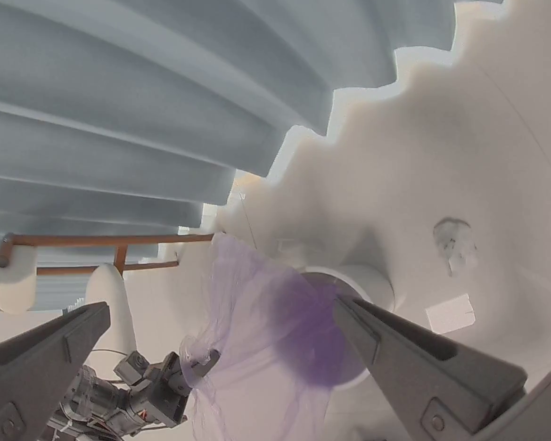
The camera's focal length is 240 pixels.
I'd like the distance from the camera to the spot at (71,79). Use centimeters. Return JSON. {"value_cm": 26.5}
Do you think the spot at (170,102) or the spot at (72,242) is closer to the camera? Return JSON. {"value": "spot at (170,102)"}
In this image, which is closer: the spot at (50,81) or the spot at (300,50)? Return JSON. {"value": "spot at (50,81)"}
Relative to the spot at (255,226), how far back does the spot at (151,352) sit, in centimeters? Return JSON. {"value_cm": 37.9}
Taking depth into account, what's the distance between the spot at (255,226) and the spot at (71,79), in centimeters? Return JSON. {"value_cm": 66.3}
